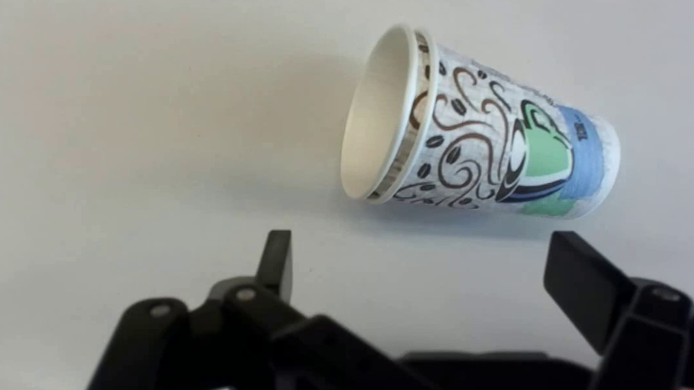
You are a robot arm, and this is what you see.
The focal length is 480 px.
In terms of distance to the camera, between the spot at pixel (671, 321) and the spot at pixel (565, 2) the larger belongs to the spot at pixel (565, 2).
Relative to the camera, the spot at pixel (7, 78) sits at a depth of 0.263 metres.
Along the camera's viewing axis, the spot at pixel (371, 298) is 0.317 metres out.
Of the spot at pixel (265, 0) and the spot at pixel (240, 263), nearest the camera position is the spot at pixel (265, 0).
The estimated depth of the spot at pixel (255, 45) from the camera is 0.267 metres.
